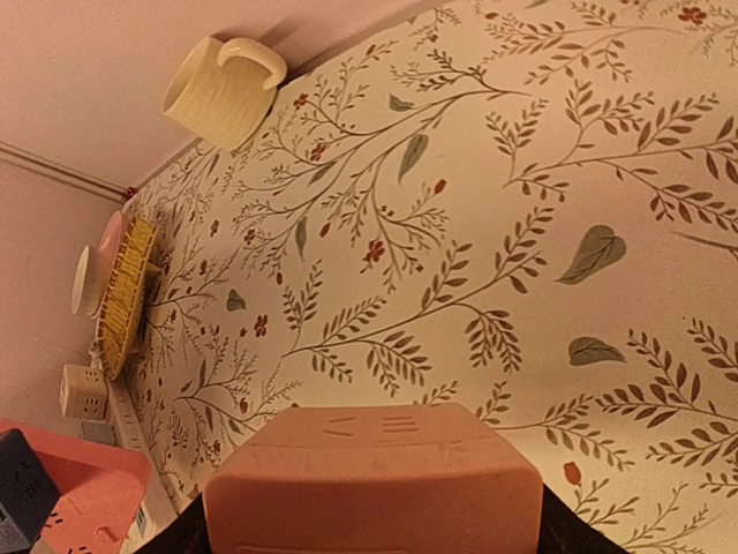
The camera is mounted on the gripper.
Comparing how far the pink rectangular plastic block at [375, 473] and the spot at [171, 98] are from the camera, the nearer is the pink rectangular plastic block at [375, 473].
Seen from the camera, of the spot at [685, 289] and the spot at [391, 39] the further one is the spot at [391, 39].
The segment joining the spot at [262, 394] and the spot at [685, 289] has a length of 24.8 cm.
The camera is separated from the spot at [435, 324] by 18.2 cm.
